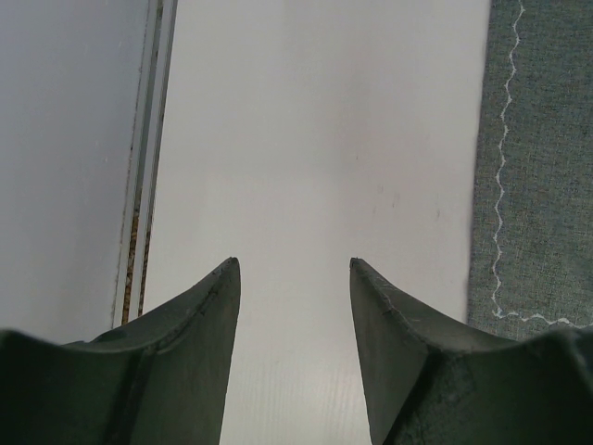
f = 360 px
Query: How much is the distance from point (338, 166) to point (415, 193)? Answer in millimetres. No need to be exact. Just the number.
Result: 66
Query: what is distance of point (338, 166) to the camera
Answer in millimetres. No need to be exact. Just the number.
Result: 302
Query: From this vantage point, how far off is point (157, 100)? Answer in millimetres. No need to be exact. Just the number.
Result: 378
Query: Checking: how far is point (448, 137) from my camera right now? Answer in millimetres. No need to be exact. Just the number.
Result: 283
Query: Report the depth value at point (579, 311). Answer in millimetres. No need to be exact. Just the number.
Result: 258
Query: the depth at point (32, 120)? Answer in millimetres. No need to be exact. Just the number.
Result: 294
